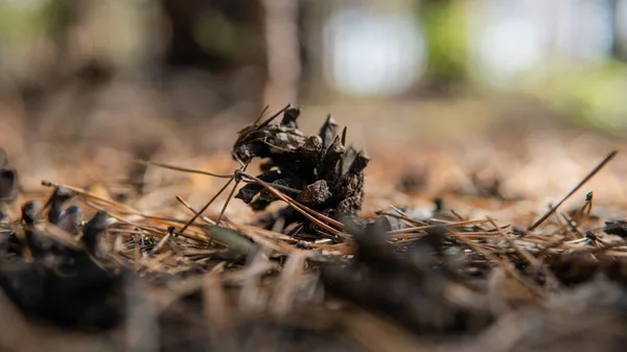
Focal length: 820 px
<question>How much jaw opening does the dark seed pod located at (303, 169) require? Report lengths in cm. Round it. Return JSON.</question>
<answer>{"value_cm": 4}</answer>
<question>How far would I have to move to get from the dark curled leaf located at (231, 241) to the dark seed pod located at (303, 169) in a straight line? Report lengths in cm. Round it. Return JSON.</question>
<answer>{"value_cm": 5}</answer>
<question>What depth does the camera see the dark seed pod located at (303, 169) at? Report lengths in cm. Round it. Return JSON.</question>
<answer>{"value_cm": 26}</answer>
